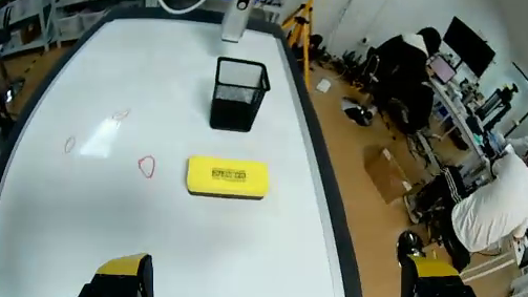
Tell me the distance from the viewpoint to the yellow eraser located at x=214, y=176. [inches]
11.1
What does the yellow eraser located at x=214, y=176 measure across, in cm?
5.1
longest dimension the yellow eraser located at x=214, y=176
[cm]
10.9
